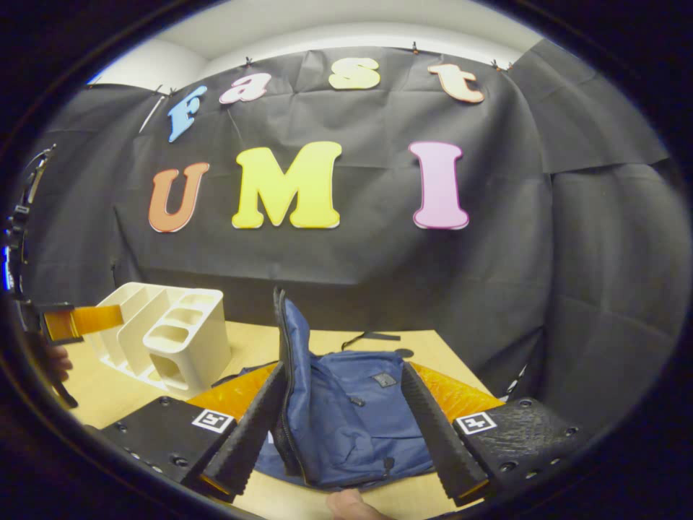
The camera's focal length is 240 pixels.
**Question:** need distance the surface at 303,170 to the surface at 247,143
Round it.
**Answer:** approx. 27 cm

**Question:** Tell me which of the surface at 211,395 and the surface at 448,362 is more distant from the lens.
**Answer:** the surface at 448,362

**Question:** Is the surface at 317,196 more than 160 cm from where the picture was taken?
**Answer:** no

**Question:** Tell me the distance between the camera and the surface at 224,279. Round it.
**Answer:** approx. 72 cm

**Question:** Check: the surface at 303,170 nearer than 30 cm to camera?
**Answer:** no

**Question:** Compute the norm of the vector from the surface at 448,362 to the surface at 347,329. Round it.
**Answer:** approx. 34 cm

